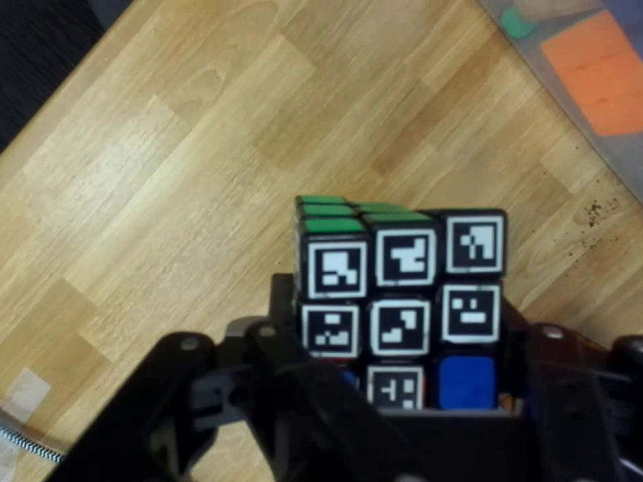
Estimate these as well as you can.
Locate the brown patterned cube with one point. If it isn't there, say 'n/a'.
n/a

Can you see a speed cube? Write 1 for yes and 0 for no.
1

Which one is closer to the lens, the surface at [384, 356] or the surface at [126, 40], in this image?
The surface at [384, 356].

